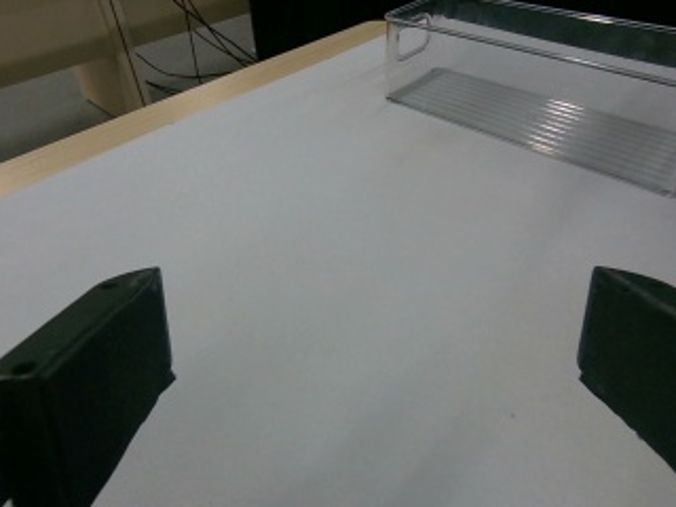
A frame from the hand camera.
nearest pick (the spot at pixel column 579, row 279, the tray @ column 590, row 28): the spot at pixel column 579, row 279
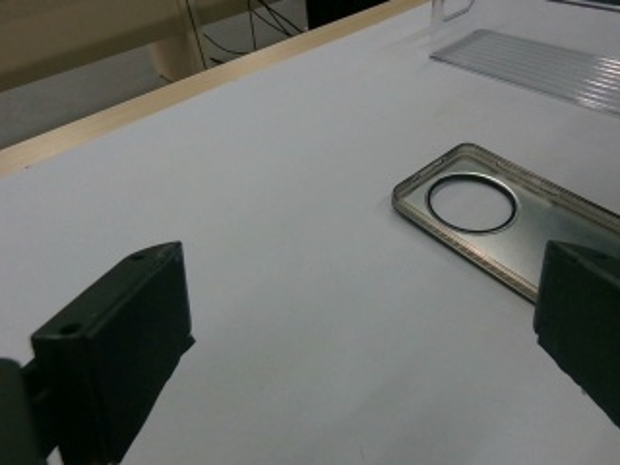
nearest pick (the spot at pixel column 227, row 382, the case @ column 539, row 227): the spot at pixel column 227, row 382
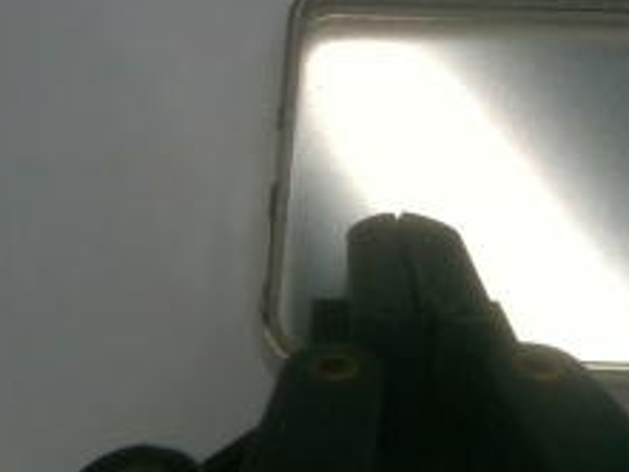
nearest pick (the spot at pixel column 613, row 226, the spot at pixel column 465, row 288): the spot at pixel column 465, row 288
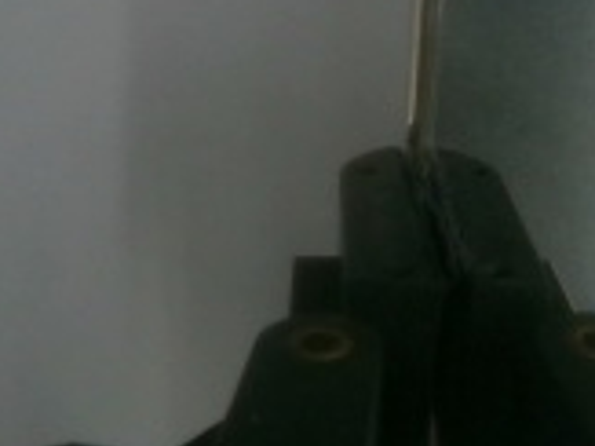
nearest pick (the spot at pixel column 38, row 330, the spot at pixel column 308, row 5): the spot at pixel column 38, row 330
